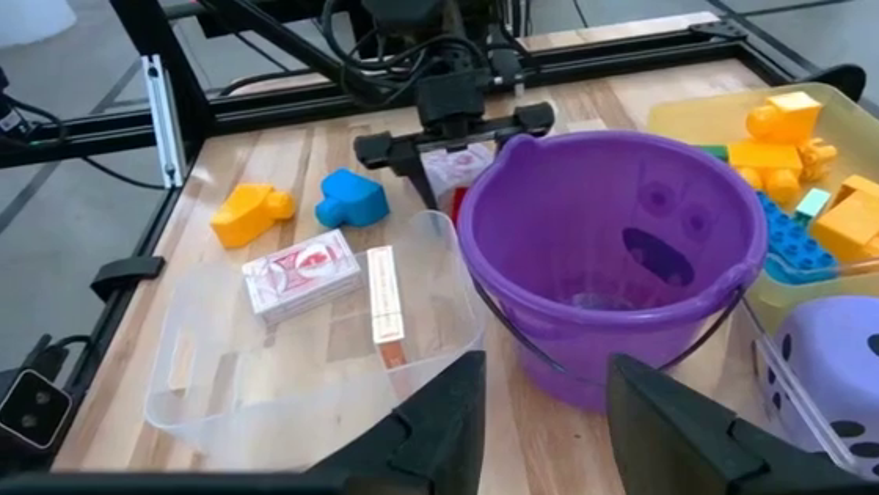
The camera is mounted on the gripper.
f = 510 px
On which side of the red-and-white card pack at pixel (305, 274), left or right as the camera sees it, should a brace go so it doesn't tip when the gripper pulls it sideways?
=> Right.
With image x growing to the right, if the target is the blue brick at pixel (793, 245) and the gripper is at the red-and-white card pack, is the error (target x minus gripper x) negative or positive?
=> Positive.
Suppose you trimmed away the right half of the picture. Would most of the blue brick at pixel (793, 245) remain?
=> No.
